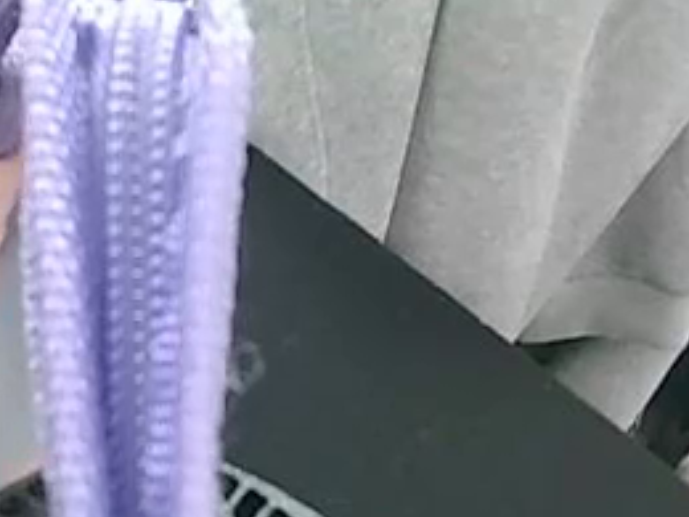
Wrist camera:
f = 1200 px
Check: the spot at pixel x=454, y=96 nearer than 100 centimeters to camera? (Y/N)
Y.
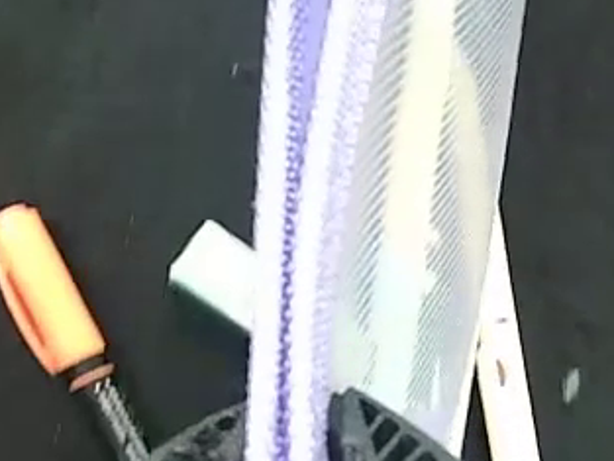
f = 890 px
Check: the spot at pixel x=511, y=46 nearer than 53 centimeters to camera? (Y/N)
Y.
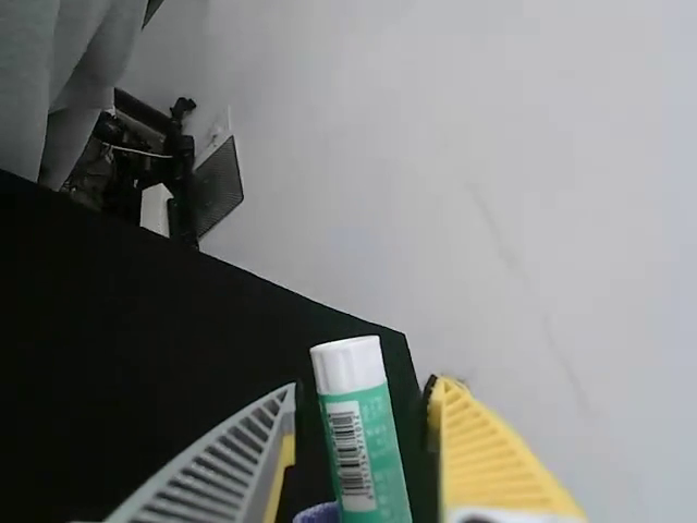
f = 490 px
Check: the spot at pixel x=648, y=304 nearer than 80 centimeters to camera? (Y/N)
Y.
